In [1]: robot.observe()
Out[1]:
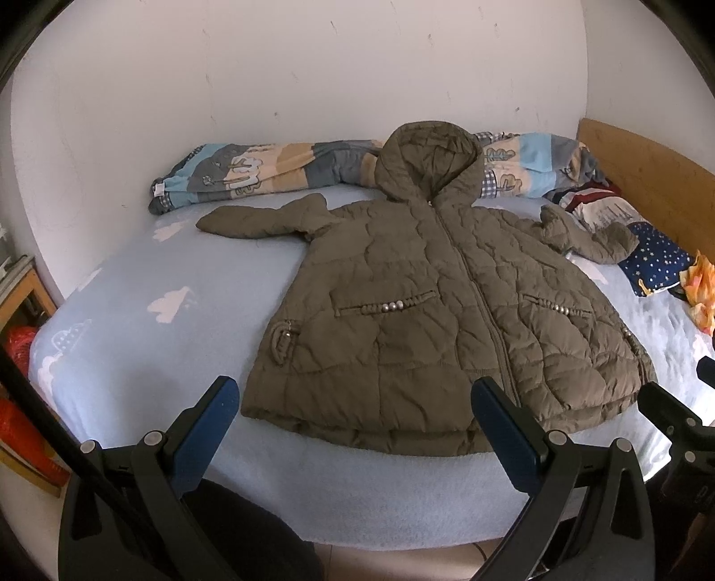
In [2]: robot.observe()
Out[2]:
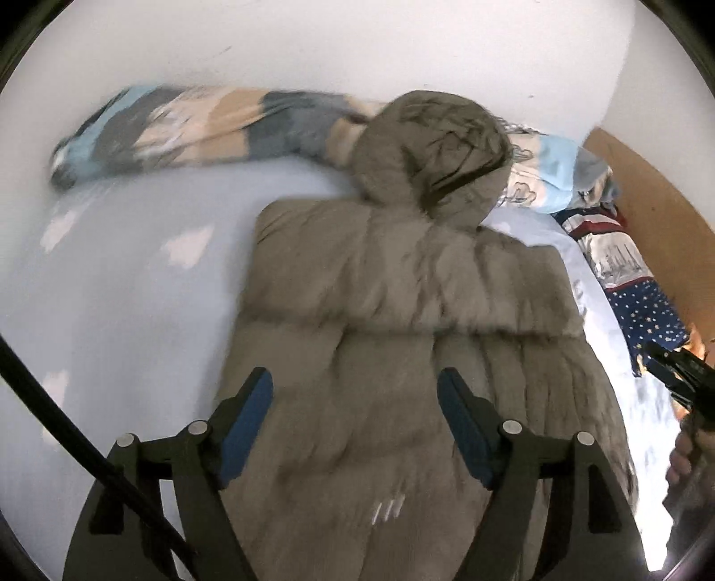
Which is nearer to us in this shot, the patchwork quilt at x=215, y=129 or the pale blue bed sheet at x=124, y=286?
The pale blue bed sheet
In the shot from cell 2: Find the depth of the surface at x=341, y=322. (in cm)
26.0 cm
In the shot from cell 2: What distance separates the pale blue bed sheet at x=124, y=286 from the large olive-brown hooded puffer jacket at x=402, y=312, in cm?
35.4 cm
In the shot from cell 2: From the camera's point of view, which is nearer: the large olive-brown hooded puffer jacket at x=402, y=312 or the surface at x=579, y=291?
The large olive-brown hooded puffer jacket at x=402, y=312
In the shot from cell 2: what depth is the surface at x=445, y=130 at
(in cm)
40.1 cm
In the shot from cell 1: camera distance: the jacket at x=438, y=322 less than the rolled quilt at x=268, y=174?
Yes
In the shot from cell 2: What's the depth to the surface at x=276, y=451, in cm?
17.8 cm
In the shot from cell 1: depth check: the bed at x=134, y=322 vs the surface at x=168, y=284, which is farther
The surface at x=168, y=284
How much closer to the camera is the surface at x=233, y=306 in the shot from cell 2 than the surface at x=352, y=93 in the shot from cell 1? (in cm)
68.3 cm
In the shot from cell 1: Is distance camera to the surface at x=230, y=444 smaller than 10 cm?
No
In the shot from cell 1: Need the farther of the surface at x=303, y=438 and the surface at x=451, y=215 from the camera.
The surface at x=451, y=215
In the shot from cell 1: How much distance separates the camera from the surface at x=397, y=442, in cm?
22.8 cm
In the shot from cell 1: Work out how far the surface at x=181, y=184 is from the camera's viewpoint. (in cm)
75.1 cm
